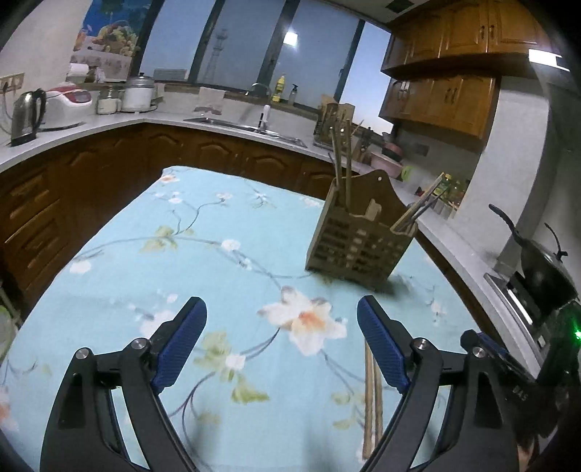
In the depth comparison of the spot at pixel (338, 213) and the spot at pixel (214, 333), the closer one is the spot at pixel (214, 333).
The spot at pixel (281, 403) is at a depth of 17 cm.
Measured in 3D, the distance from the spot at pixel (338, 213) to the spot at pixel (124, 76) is 235 cm.
